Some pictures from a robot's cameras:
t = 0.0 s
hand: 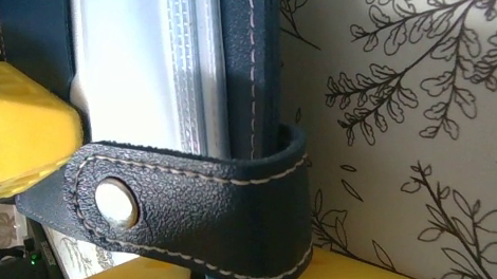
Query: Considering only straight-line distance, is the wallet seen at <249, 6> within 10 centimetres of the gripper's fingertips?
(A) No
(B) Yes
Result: B
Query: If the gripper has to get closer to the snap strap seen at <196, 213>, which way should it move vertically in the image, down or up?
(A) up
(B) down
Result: A
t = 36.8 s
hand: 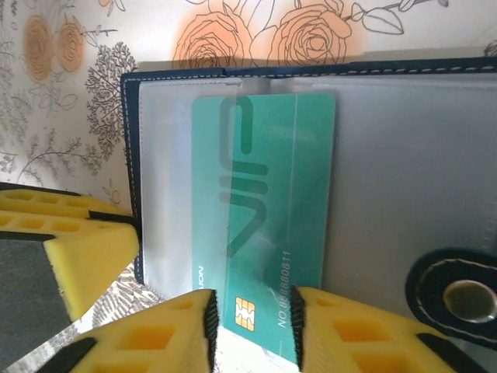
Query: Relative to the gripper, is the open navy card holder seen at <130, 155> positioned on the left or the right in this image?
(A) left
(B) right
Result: A
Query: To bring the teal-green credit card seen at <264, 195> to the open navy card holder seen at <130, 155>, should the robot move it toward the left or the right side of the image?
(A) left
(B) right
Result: A
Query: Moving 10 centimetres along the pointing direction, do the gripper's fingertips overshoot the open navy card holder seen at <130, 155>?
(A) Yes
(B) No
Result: A
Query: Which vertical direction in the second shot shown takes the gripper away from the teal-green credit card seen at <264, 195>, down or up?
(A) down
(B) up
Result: A
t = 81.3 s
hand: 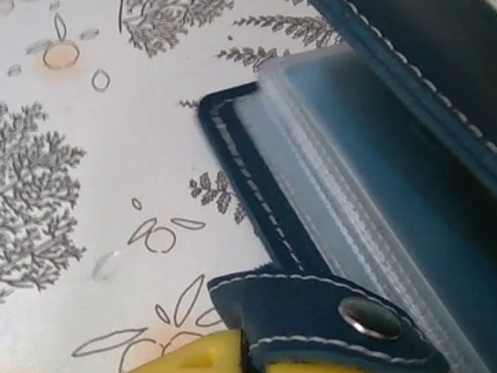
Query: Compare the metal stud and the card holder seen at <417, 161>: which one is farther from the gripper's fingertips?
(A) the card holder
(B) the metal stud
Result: A
